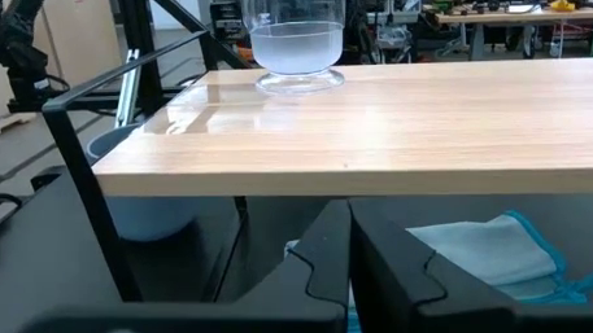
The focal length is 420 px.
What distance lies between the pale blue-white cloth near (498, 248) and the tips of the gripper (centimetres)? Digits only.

27.8

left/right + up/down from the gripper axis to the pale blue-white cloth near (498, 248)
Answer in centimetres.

right by 14.6, down by 14.0

